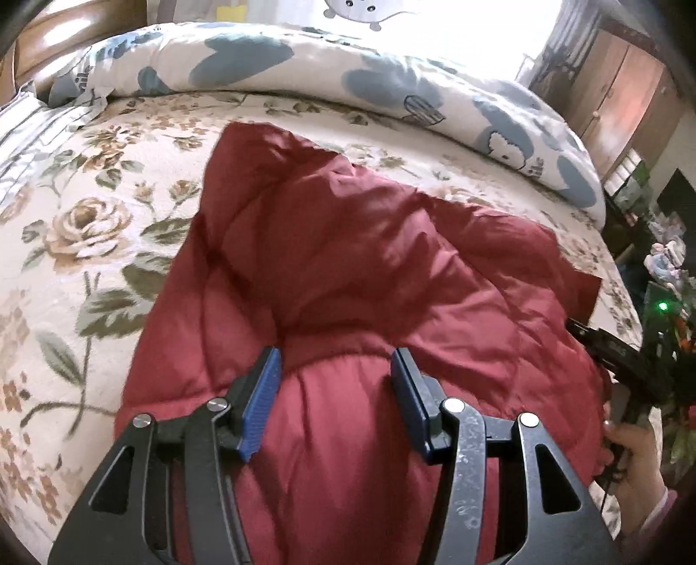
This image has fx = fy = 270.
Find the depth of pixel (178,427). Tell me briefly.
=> Roughly 6.6 centimeters from the viewpoint.
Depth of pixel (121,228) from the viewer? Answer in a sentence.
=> The depth is 21.1 centimeters.
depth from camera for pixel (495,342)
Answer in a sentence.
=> Its depth is about 12.4 centimeters.
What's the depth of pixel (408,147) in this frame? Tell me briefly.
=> Roughly 44.2 centimeters.
